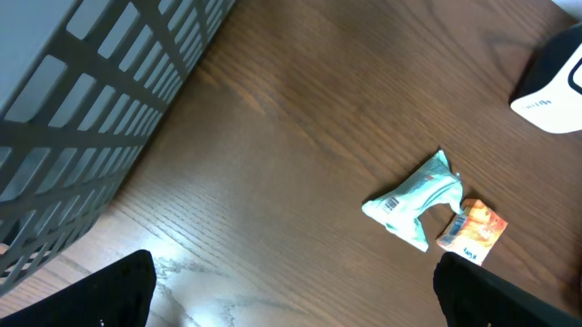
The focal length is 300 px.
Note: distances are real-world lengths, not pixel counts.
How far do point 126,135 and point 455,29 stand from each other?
1.345ft

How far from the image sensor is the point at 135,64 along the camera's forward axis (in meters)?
0.168

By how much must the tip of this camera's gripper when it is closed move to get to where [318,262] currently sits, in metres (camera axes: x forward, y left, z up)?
(0.267, -0.033, -0.086)

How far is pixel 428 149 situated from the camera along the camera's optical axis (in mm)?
384

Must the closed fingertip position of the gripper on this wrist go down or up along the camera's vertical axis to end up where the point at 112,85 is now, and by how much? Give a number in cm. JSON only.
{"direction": "up", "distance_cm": 7.6}

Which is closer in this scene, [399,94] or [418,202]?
[418,202]

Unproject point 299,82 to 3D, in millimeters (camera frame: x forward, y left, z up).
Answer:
(355, -8, 99)

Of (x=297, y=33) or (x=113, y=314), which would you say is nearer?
(x=113, y=314)

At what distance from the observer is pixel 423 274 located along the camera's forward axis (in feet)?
1.263

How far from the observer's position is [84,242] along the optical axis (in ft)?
1.044

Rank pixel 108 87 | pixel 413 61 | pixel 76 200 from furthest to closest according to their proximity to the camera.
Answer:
pixel 413 61 > pixel 76 200 > pixel 108 87

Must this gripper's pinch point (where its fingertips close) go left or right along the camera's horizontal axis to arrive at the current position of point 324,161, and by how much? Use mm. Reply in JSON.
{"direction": "right", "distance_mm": 39}

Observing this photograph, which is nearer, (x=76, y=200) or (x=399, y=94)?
(x=76, y=200)

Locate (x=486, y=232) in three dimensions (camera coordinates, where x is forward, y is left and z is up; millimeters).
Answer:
(361, -238, -84)

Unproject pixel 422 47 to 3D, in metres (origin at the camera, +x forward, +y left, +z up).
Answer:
(0.380, -0.168, 0.151)

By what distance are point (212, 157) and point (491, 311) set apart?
0.307 m

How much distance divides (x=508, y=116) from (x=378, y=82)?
19.5 centimetres

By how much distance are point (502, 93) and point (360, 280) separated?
1.043ft

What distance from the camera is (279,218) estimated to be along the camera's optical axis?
35.3 cm

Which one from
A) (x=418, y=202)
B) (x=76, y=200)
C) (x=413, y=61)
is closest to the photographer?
(x=76, y=200)

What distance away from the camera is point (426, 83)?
0.382 meters

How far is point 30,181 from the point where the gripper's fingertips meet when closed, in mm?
133

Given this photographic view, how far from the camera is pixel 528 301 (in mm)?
63

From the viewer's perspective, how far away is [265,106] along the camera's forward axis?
349 millimetres

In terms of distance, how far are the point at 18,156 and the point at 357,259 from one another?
1.114 ft

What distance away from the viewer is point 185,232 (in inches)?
13.22

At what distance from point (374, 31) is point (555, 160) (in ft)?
1.047
